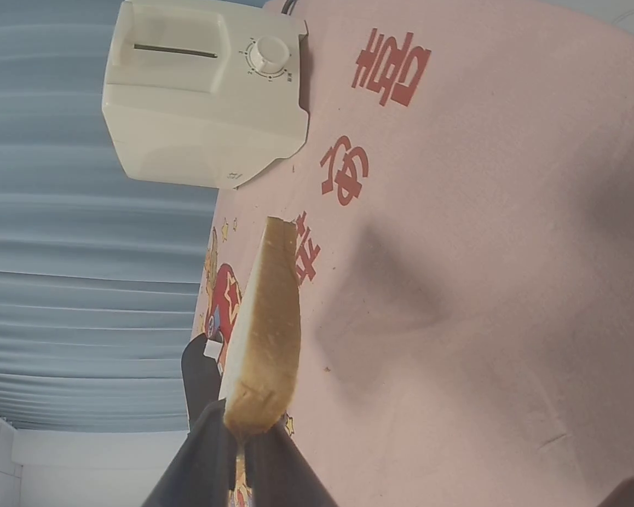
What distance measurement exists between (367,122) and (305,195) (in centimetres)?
8.0

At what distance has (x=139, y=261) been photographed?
43.46 inches

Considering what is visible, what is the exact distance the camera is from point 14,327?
1.009m

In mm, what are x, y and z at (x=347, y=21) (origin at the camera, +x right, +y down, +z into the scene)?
(31, -164, 174)

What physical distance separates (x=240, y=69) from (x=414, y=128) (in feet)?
0.460

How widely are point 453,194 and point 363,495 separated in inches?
6.73

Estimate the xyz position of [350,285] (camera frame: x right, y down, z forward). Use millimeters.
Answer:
(20, 19, 177)

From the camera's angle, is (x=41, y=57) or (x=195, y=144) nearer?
(x=195, y=144)

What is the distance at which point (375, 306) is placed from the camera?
0.514 feet

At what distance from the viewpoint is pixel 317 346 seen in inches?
8.00

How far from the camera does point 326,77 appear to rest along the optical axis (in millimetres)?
202

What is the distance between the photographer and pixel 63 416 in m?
1.944

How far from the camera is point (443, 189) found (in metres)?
0.123

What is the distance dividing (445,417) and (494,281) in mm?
60

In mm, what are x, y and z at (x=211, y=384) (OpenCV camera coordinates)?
(-165, 216, 416)

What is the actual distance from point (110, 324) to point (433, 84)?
175.2cm

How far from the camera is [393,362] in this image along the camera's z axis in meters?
0.142

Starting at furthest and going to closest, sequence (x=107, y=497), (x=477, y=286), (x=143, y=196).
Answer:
(x=107, y=497) > (x=143, y=196) > (x=477, y=286)

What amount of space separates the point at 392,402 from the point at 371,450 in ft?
0.118

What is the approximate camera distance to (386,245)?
6.00 inches

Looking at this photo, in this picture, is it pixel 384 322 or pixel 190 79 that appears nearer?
pixel 384 322

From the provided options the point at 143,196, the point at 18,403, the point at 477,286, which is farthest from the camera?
the point at 18,403

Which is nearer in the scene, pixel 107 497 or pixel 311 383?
pixel 311 383
